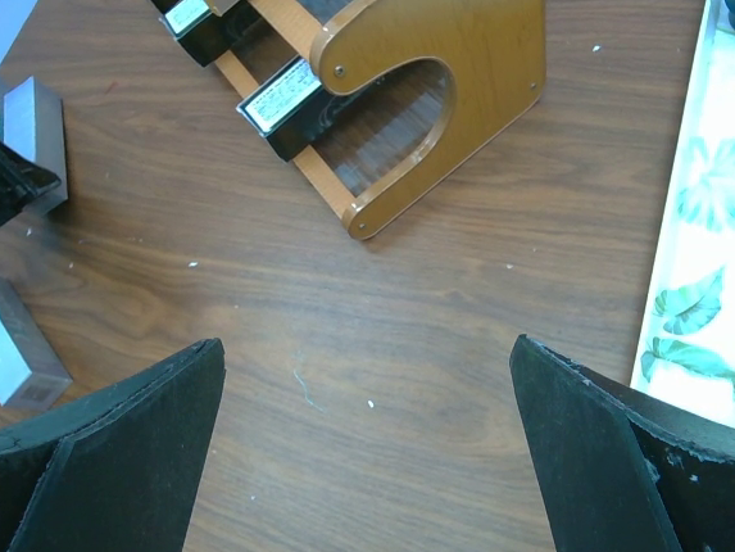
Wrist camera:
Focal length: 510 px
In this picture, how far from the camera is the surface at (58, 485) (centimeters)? 7.2 cm
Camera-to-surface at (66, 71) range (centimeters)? 63.4 cm
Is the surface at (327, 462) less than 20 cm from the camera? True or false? False
